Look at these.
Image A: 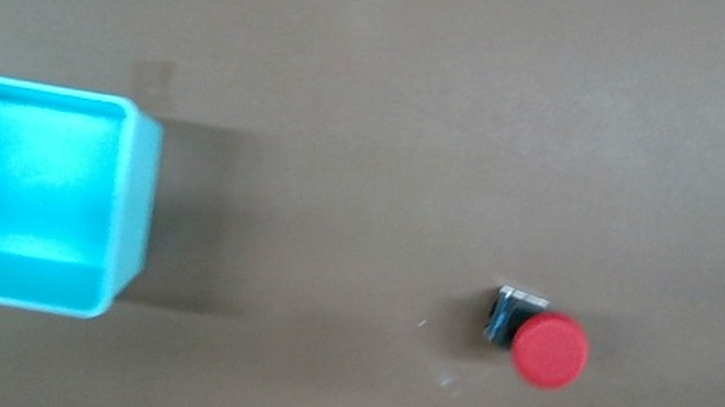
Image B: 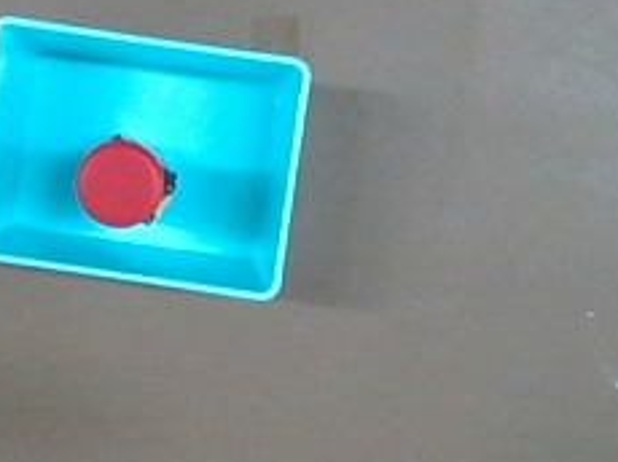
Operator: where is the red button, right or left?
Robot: Left.
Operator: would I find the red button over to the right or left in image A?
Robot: Right.
